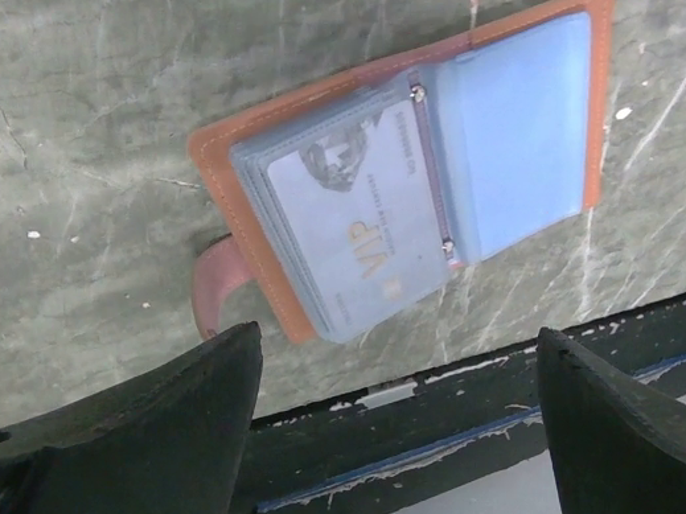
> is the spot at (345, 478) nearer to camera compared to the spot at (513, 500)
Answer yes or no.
yes
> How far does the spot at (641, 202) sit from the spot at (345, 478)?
Just about 22.3cm.
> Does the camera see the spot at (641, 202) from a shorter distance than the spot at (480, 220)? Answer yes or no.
no
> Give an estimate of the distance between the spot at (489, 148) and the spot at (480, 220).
I get 3.4cm.
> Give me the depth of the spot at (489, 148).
Estimated at 21.7cm.
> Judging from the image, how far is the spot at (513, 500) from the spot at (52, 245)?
About 37.3cm, straight-line.
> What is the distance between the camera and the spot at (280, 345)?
That's 25.6cm.
